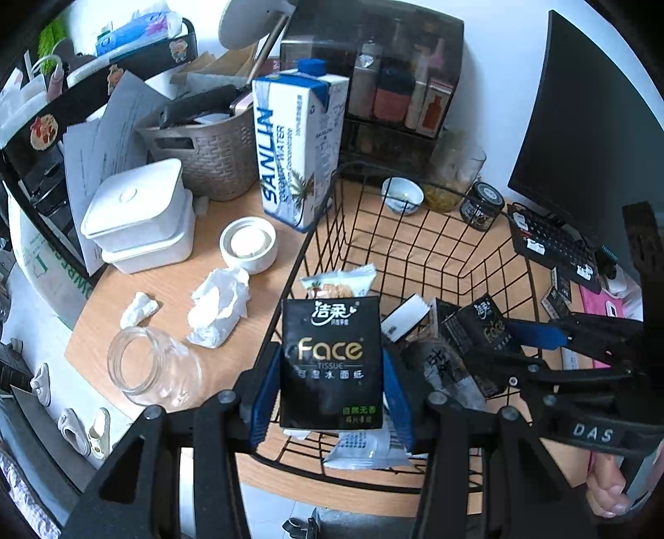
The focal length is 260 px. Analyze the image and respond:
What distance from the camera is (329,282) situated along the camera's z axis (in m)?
0.189

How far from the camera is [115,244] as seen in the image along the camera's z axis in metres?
0.208

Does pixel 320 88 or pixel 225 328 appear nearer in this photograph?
pixel 320 88

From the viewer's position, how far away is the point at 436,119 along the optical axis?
10.77 inches

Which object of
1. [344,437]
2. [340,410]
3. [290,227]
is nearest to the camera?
[340,410]

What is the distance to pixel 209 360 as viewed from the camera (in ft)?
0.791

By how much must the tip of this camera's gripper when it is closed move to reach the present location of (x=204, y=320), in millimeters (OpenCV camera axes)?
(-127, 6, 100)

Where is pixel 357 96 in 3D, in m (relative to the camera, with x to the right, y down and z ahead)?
(0.035, -0.240, 0.268)

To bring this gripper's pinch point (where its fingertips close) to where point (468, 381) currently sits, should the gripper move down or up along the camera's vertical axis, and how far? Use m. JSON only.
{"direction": "down", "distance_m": 0.051}

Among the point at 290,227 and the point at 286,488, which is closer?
the point at 286,488

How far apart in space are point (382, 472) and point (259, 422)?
21.6 cm

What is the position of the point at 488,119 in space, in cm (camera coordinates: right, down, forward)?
(27.7, -28.2, 31.5)

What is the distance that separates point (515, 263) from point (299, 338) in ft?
1.275

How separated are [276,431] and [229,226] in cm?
23.3

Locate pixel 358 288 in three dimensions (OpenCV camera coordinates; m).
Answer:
(0.020, 0.007, 0.185)

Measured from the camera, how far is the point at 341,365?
0.104 m

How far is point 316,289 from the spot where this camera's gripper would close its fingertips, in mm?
67

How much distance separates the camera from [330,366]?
0.341ft

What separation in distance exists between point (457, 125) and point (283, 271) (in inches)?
15.03

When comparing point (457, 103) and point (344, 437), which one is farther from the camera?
point (457, 103)

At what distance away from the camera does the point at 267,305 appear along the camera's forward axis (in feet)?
0.907

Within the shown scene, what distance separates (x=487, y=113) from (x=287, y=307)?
46.3cm

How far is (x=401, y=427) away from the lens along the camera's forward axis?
0.230ft

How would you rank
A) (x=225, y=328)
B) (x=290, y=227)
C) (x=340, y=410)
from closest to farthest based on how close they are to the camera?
(x=340, y=410)
(x=225, y=328)
(x=290, y=227)

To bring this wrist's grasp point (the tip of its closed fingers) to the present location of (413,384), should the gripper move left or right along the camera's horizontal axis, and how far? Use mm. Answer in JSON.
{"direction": "right", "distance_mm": 28}

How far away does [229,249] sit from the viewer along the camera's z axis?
10.77 inches

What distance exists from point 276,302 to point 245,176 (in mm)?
187
